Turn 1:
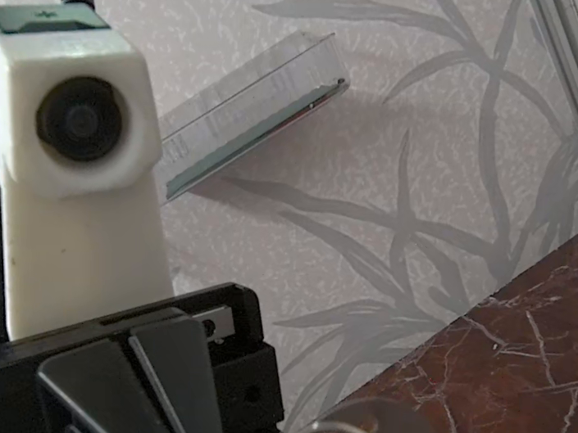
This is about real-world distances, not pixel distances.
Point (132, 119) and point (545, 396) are 50.8 centimeters apart.
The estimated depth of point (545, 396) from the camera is 52.0 centimeters.
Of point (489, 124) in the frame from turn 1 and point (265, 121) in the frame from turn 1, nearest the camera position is point (265, 121) in the frame from turn 1.
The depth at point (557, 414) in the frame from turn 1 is 49.3 centimeters.
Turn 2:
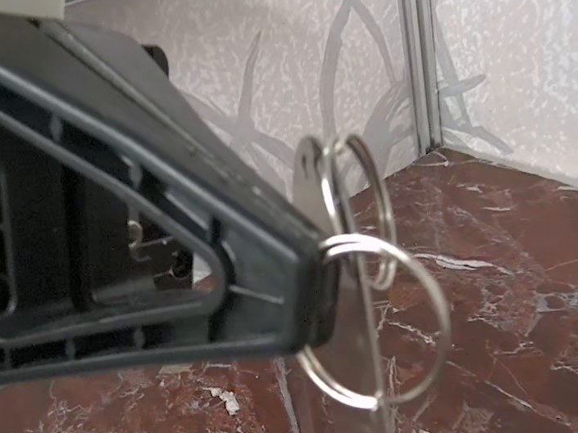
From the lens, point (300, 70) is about 79.4 centimeters away.
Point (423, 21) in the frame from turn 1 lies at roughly 76.0 centimeters from the camera.
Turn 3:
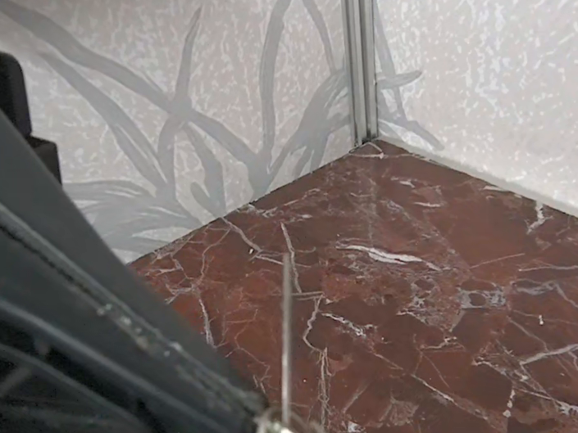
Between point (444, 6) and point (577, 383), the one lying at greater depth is point (444, 6).
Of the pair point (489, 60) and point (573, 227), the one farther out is point (489, 60).
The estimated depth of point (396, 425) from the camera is 42.7 centimeters.
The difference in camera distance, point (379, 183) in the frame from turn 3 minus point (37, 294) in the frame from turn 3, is 67.9 centimeters.
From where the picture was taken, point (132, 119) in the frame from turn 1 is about 14.4 centimeters away.
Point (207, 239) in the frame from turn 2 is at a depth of 8.1 centimeters.
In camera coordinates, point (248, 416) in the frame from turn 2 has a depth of 48.4 centimeters.
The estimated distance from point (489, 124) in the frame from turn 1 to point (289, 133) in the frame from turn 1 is 28.0 centimeters.
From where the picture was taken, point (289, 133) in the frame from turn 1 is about 74.0 centimeters away.
